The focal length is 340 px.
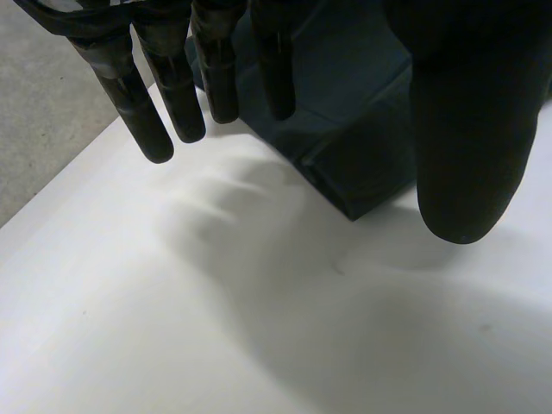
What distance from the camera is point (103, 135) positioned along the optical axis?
50.5cm

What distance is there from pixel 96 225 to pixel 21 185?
0.284 meters

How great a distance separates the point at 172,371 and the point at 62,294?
142 millimetres

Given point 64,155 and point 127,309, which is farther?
point 64,155

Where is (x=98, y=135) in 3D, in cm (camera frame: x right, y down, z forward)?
(-27.4, -11.4, 51.9)

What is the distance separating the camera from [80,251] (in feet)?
0.904

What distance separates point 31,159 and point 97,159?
13.2cm

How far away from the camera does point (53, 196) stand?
0.434 m

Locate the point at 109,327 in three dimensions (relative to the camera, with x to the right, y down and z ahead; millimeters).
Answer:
(-96, 68, 193)

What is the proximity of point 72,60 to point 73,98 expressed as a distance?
5.3 cm

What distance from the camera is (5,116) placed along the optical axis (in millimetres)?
455

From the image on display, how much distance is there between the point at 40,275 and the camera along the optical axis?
287 mm

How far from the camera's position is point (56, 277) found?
10.60 inches

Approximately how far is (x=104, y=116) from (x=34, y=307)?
366mm

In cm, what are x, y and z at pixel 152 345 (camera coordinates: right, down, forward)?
(-6.2, 6.8, 16.9)

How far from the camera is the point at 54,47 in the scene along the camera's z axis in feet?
1.550

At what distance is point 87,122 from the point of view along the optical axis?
518 millimetres

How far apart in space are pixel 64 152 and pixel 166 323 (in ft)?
1.472

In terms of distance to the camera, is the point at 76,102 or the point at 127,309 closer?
the point at 127,309

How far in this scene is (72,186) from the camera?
0.416 metres
